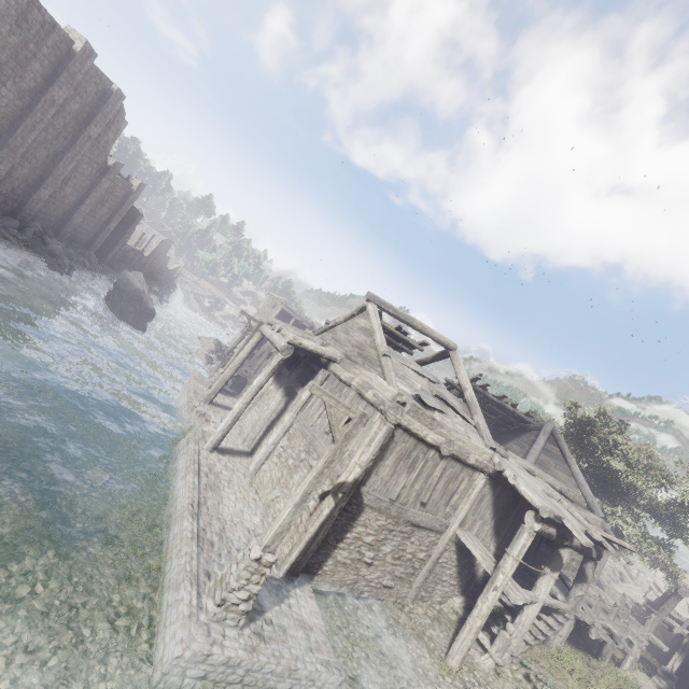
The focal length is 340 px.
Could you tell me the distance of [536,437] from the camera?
67.4ft

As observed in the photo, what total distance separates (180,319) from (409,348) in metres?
40.5

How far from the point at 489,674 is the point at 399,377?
9400 millimetres

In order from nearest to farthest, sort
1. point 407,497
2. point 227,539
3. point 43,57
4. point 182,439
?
point 227,539, point 407,497, point 182,439, point 43,57

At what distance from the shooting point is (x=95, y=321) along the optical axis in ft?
74.7

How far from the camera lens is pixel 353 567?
35.1ft

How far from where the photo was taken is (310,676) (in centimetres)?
729

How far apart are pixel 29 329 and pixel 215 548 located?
46.5 feet

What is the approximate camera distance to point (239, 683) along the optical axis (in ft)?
21.7

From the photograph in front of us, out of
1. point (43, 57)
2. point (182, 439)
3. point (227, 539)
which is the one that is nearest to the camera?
point (227, 539)

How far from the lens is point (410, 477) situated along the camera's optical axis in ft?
35.7

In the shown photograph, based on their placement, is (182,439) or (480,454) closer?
(480,454)

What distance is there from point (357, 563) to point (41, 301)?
851 inches

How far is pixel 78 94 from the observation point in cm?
2350

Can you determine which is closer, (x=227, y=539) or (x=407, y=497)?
(x=227, y=539)

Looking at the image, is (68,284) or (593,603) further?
(68,284)

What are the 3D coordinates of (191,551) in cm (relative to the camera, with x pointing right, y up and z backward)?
(-355, -480, -798)

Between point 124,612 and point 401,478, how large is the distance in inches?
287

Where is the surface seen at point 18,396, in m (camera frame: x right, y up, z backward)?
(-10.34, -1.66, -10.94)

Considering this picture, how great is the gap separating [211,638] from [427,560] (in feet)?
26.1

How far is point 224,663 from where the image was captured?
637 cm

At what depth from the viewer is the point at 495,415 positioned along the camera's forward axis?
2086cm

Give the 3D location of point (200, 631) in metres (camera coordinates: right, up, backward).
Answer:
(-2.70, -5.39, -6.48)
